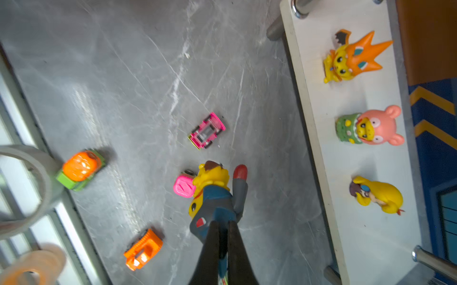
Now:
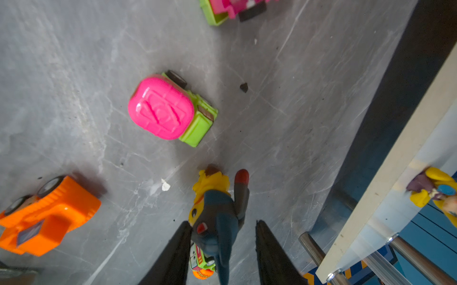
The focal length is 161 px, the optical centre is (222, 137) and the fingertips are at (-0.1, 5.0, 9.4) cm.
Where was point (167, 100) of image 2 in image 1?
[186, 182]
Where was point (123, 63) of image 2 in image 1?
[169, 172]
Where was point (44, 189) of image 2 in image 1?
[141, 236]
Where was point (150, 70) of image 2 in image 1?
[179, 172]
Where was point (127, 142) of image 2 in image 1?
[172, 206]
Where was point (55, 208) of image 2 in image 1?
[147, 242]
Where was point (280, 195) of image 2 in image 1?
[275, 227]
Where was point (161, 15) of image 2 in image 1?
[180, 152]
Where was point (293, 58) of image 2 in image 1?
[240, 145]
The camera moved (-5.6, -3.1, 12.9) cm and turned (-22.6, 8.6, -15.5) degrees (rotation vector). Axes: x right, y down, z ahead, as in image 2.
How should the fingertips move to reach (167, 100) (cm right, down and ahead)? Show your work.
Match in image 1: (186, 182)
Lens distortion: small
With the camera's turn undone = (186, 182) rotated by (22.6, -8.6, 15.5) degrees = (158, 104)
Parallax in x = 158 − 167 = -9 px, too small to triangulate
Depth by eye ≈ 7.6 cm
Right of the camera = (x − centre x) × depth ÷ focal length = (167 − 222) × 7.6 ÷ 161 = -2.6 cm
Down from the camera = (y − centre y) × depth ÷ focal length = (100 − 137) × 7.6 ÷ 161 = -1.7 cm
Offset = (right, down, depth) − fingertips = (-2.6, -1.7, 7.6) − (-0.1, 5.0, 9.4) = (-2.5, -6.7, -1.8) cm
Between the fingers? no
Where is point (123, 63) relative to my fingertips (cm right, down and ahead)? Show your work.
Match in image 1: (169, 172)
Lens distortion: small, but non-square pixels can throw off triangulation
Depth by eye ≈ 9.0 cm
Right of the camera ≈ -5.6 cm
Down from the camera ≈ -3.9 cm
Offset = (right, down, depth) − fingertips = (-5.6, -3.9, 9.0) − (-0.1, 5.0, 9.4) = (-5.5, -8.9, -0.4) cm
Between the fingers? no
